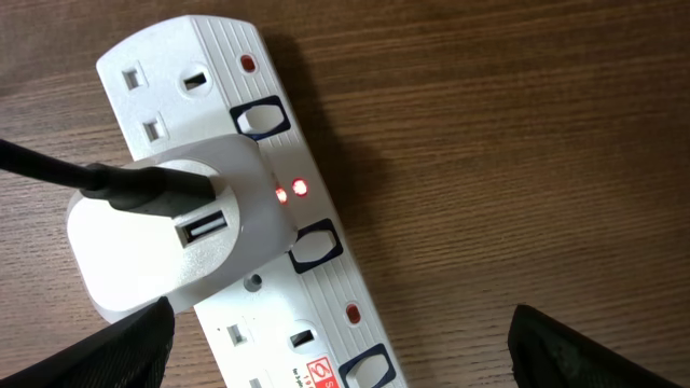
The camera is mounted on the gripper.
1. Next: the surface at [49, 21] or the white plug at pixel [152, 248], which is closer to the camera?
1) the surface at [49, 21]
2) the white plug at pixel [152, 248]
2
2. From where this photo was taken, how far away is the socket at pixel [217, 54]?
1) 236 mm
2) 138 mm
2
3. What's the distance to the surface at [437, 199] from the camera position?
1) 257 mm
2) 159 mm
2
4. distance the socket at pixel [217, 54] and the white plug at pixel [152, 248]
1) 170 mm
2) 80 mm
2
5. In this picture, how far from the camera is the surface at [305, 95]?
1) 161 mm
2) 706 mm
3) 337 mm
1
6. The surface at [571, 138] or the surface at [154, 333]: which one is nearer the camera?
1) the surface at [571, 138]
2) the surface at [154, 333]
2
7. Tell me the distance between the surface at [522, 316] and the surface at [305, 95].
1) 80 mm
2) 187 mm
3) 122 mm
3
